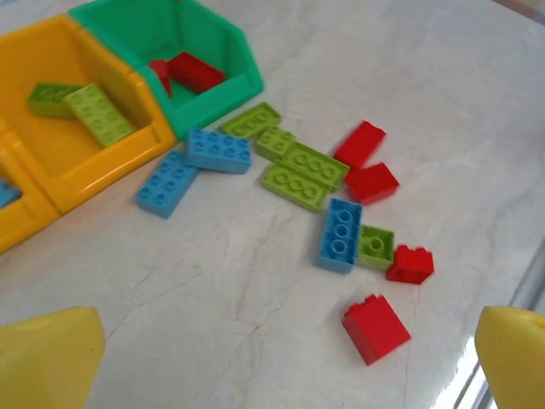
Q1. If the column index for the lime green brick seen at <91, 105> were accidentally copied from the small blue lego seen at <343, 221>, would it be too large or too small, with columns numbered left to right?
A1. too large

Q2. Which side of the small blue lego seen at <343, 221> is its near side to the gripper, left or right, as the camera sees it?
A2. left

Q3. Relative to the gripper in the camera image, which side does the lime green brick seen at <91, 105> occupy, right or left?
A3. left

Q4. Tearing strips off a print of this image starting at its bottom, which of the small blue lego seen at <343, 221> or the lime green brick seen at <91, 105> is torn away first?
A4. the small blue lego

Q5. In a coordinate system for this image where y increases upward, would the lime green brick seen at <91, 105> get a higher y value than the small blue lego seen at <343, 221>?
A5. yes

